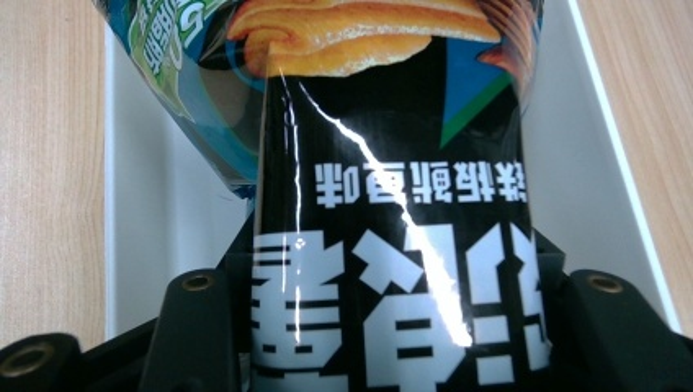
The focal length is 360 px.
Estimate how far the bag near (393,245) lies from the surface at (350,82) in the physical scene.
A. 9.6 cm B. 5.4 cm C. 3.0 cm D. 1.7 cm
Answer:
C
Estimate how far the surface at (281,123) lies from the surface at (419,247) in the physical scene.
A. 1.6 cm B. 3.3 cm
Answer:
B
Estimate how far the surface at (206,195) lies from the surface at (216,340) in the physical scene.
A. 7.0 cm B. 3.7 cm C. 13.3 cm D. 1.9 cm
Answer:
C
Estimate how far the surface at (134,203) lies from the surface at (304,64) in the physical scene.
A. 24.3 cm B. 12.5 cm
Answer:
B
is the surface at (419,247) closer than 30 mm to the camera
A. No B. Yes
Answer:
A
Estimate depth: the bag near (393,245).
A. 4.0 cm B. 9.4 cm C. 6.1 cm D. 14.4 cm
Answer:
C
